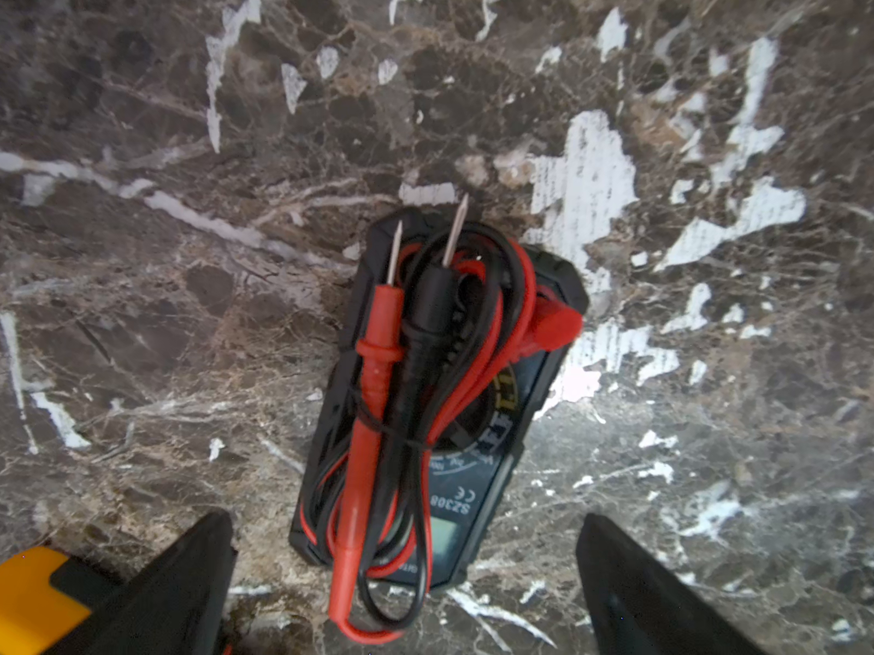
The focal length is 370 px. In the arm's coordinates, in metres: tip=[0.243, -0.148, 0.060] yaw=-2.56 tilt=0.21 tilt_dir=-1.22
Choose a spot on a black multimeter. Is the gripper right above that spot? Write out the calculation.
Black multimeter: at (479, 446)
Where the gripper would land: (402, 516)
Offset right in the picture ~ 0.025 m
Offset up in the picture ~ 0.010 m
Picture right, in the arm's axes = (cos(yaw), sin(yaw)) = (cos(-2.56), sin(-2.56)) = (-0.836, -0.549)
Picture up, in the arm's axes = (-sin(yaw), cos(yaw)) = (0.549, -0.836)
Move = offset right * picture right + offset up * picture up = 0.025 * (-0.836, -0.549) + 0.010 * (0.549, -0.836) = (-0.015, -0.022) m
New position = tip + move = (0.243, -0.148) + (-0.015, -0.022) = (0.228, -0.170) m
Distance to move = sqrt((-0.015)**2 + (-0.022)**2) = 0.027 m
Lined up (within 0.02 m)? 0.027 >= 0.02, so no
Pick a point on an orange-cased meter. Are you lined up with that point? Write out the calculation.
Orange-cased meter: at (39, 594)
Where the gripper would land: (402, 516)
Offset right in the picture ~ -0.141 m
Offset up in the picture ~ -0.059 m
Picture right, in the arm's axes = (cos(yaw), sin(yaw)) = (cos(-2.56), sin(-2.56)) = (-0.836, -0.549)
Picture up, in the arm's axes = (-sin(yaw), cos(yaw)) = (0.549, -0.836)
Move = offset right * picture right + offset up * picture up = -0.141 * (-0.836, -0.549) + (-0.059) * (0.549, -0.836) = (0.085, 0.127) m
New position = tip + move = (0.243, -0.148) + (0.085, 0.127) = (0.328, -0.021) m
Distance to move = sqrt(0.085**2 + 0.127**2) = 0.153 m
Lined up (within 0.02 m)? 0.153 >= 0.02, so no
